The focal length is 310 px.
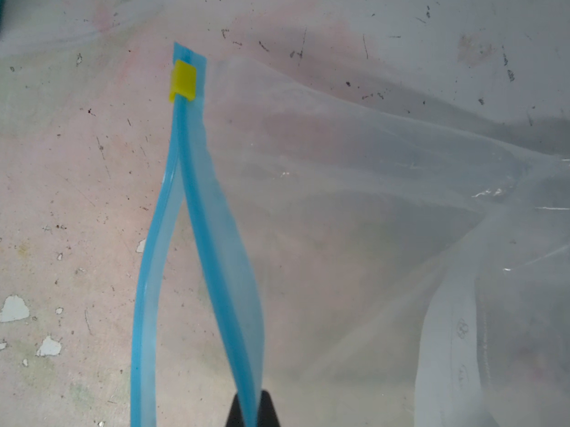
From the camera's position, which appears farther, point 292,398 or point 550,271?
point 550,271

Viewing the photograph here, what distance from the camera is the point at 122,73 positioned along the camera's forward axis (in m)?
0.220

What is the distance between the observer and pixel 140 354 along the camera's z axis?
208 mm

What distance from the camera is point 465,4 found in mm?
274

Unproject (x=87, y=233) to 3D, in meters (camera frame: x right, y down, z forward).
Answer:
(-0.143, 0.014, 0.207)

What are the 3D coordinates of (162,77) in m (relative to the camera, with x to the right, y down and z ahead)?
(-0.092, -0.094, 0.225)

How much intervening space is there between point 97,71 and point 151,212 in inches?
4.15

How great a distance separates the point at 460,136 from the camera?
0.870ft

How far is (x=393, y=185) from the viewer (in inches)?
9.89

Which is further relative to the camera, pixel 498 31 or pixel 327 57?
pixel 498 31

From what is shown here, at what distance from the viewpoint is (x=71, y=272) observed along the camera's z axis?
7.99 inches

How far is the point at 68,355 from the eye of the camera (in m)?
0.198

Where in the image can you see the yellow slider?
(183, 80)

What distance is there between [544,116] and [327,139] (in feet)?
0.588

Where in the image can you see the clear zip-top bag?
[419, 228]

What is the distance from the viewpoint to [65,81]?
21.2 cm

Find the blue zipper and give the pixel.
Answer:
(219,237)

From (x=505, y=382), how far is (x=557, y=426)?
56 millimetres

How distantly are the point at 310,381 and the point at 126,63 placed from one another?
0.259 meters
